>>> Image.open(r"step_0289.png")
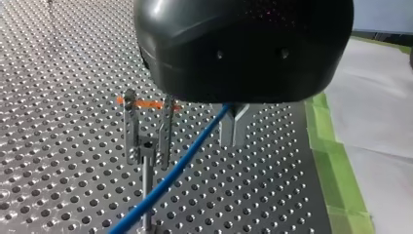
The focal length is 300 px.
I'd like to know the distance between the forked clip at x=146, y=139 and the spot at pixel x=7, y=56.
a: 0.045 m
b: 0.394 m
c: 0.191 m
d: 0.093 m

b

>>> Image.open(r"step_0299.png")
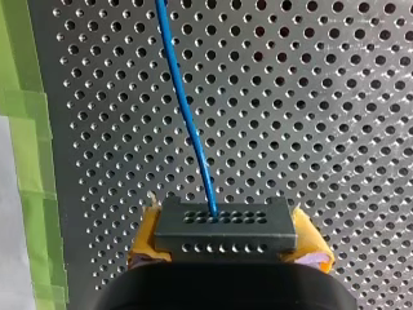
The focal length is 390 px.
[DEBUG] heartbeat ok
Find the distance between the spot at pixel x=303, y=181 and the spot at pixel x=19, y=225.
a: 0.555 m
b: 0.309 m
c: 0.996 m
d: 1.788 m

b

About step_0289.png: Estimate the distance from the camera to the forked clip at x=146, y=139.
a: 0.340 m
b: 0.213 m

b

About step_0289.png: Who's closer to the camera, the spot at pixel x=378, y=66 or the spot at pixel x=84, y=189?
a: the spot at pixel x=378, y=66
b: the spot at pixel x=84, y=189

b

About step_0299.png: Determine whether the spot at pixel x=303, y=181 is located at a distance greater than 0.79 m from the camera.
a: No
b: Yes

a

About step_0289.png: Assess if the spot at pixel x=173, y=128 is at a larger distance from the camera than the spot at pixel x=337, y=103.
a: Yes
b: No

b

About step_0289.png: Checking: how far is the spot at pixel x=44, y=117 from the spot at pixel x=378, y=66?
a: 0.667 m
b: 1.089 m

a

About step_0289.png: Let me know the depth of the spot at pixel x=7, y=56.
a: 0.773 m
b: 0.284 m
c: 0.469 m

c

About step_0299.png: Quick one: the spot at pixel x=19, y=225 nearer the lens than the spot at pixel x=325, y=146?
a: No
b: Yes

a

